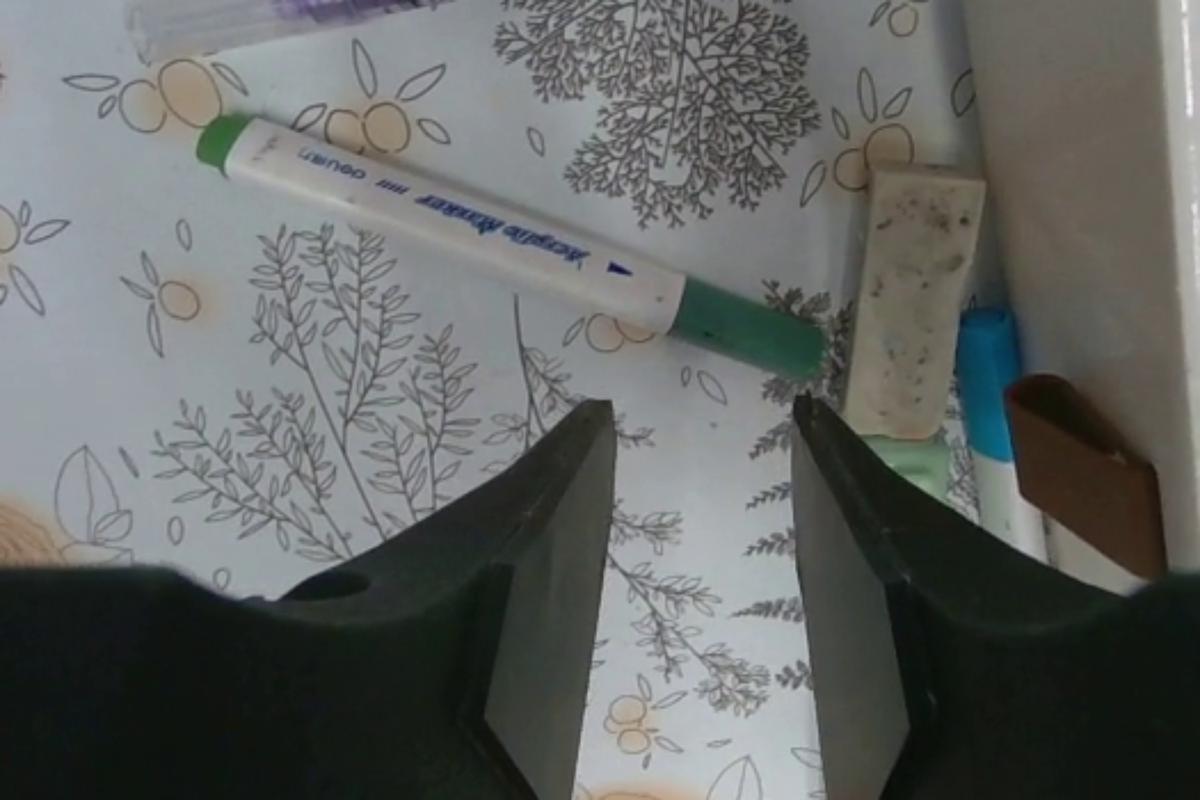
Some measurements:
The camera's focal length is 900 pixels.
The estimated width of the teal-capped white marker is 13 mm.
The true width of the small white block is 20 mm.
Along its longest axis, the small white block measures 54 mm.
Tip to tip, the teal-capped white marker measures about 123 mm.
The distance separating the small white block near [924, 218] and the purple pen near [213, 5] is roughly 134 mm.
